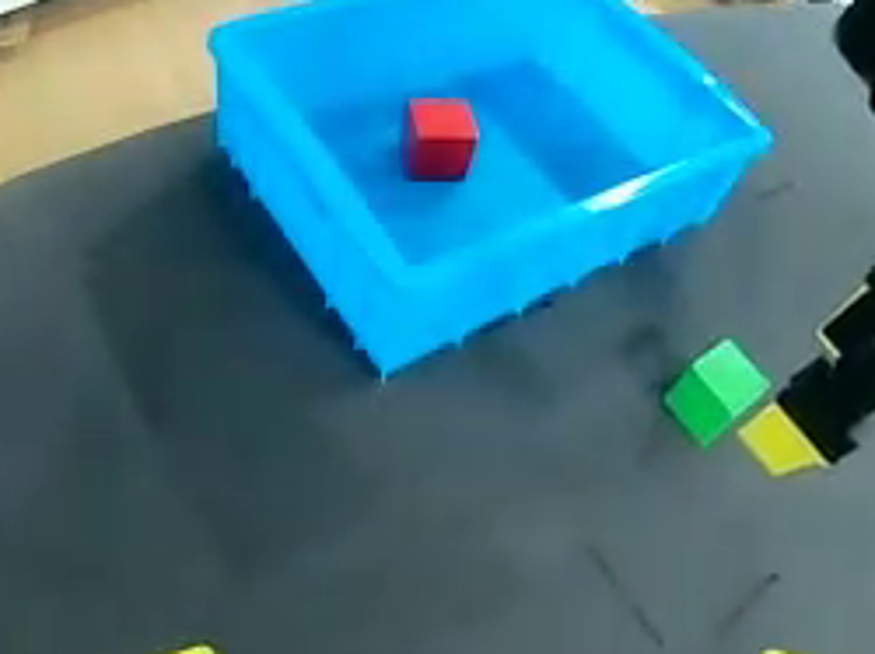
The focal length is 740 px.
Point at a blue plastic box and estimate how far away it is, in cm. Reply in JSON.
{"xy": [610, 148], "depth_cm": 40.3}
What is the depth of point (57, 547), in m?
0.23
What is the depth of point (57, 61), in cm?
130.6
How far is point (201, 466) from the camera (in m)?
0.26
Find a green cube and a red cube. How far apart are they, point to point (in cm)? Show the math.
Green cube: pixel (719, 386), depth ≈ 30.3 cm
Red cube: pixel (439, 124), depth ≈ 33.3 cm
Difference in the image plane ≈ 17.4 cm
Depth difference = 33.3 - 30.3 = 3.0 cm
Total distance = sqrt(difference in the image plane^2 + depth difference^2) = sqrt(17.4^2 + 3.0^2) = 17.7 cm
